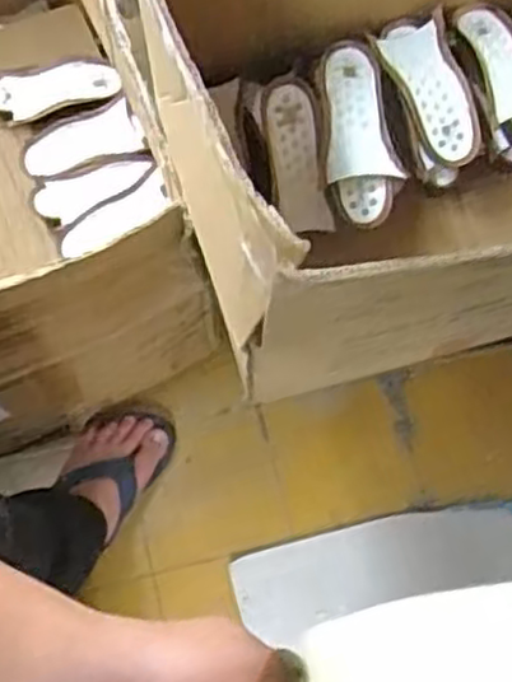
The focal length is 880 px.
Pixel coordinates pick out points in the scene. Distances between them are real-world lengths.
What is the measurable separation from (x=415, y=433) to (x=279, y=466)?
0.206 m

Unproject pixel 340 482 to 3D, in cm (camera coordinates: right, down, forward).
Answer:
(12.3, 20.6, 126.0)

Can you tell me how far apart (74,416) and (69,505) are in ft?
0.401

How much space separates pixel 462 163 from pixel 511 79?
0.107 meters

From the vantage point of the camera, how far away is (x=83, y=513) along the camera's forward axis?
1.173 m

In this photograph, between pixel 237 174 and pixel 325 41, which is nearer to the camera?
pixel 237 174

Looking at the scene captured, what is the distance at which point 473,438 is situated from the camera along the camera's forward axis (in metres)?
1.301

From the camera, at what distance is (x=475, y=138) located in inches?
37.99

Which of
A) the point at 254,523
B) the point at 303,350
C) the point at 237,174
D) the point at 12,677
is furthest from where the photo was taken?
the point at 254,523

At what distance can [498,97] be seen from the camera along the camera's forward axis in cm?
96.8

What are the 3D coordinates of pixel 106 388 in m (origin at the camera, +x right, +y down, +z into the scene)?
(-0.194, 0.062, 1.140)

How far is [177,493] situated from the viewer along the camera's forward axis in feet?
4.190

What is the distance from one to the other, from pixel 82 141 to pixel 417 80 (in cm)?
52.1

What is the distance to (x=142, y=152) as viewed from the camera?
127.5 centimetres

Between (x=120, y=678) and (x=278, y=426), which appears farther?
(x=278, y=426)

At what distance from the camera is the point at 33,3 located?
4.569ft

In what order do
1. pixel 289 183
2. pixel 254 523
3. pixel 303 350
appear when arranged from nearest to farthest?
pixel 303 350, pixel 289 183, pixel 254 523

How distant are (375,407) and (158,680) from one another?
3.167 feet

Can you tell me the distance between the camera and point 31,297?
83.9 cm

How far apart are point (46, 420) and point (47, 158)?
1.272ft

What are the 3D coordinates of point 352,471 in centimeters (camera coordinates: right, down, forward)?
(14.0, 19.0, 126.1)

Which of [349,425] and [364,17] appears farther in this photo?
[349,425]

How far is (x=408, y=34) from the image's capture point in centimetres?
100.1
